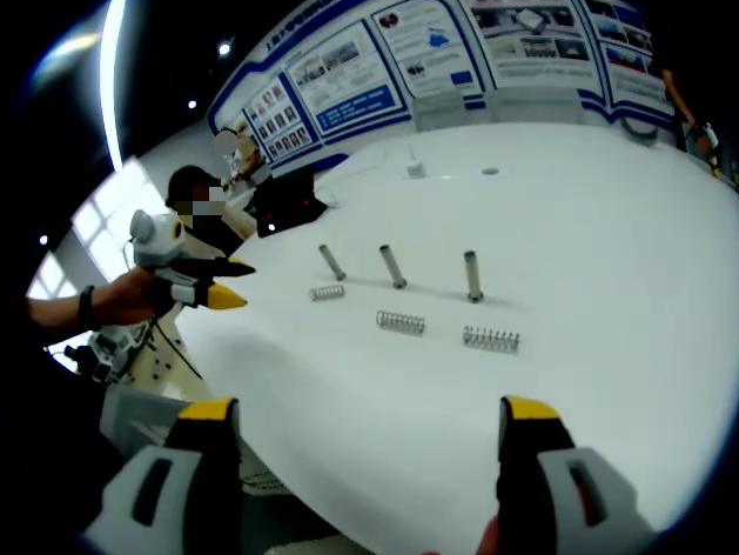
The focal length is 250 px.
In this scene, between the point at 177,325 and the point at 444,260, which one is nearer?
the point at 444,260

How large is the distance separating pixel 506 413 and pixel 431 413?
0.096m

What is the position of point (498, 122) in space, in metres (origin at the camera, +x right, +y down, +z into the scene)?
(0.526, -0.640, 0.765)

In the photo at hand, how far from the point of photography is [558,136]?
487 mm

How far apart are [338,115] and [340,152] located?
477 millimetres

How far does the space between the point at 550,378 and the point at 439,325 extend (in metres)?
0.119

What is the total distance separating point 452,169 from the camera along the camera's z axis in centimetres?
50.5

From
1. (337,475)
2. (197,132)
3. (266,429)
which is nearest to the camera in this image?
(337,475)

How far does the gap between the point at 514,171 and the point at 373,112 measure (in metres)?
2.192

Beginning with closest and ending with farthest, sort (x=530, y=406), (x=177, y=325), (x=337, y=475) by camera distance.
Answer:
(x=530, y=406) < (x=337, y=475) < (x=177, y=325)

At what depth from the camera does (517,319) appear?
198 mm

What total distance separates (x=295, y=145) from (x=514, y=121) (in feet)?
9.378

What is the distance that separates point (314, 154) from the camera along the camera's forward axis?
2.826 metres

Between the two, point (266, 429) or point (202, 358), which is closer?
point (266, 429)

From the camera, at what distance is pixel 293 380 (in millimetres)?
247

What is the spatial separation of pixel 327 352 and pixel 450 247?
0.201m

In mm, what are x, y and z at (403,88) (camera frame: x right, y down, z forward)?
(300, -1691, 1720)

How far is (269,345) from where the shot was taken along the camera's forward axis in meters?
0.307

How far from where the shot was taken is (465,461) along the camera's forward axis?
5.09 inches

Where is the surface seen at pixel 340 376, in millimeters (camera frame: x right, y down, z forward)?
(-29, 98, 230)

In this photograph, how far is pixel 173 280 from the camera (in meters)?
0.222

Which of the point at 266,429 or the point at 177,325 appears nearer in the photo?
the point at 266,429

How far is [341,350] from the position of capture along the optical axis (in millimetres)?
255
